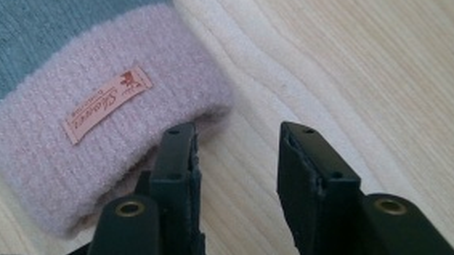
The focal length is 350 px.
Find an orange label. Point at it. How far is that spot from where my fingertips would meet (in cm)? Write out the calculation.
Where the fingertips would meet: at (235, 153), depth ≈ 11.2 cm
Orange label: at (108, 103), depth ≈ 12.3 cm
Forward = object depth − fingertip depth = 12.3 − 11.2 = 1.1 cm
Right of the fingertips ≈ -4.4 cm
Down from the fingertips ≈ -1.7 cm
Straight-line distance = √(forward² + right² + down²) = √(1.1² + (-4.4)² + (-1.7)²) = 4.8 cm
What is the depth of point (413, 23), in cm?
17.7
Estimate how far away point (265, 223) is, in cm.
15.0
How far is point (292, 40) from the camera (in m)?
0.167
